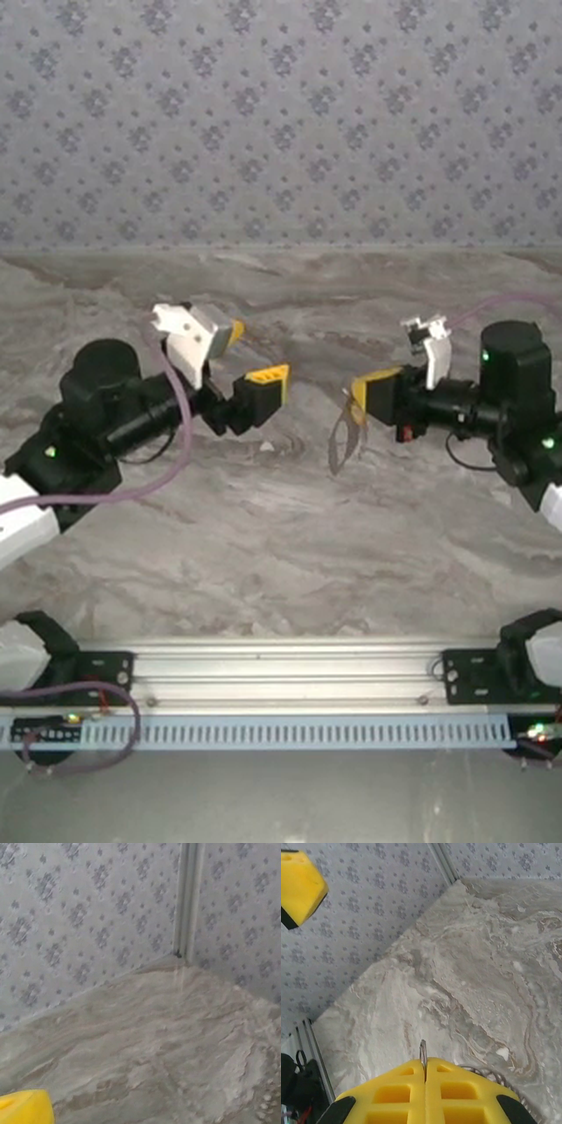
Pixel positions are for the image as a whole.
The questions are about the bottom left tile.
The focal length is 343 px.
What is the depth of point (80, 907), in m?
0.652
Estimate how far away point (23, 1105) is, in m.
0.081
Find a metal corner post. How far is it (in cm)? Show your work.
Position in the image: (191, 867)
Edges: (179, 864), (202, 866)
Size in the image = sqrt((202 - 179)^2 + (866 - 864)^2) = 23 px
Real size: about 5.7 cm
Depth = focal length * real size / size in the image = 343 * 5.7 / 23 = 85.0 cm
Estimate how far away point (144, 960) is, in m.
0.867
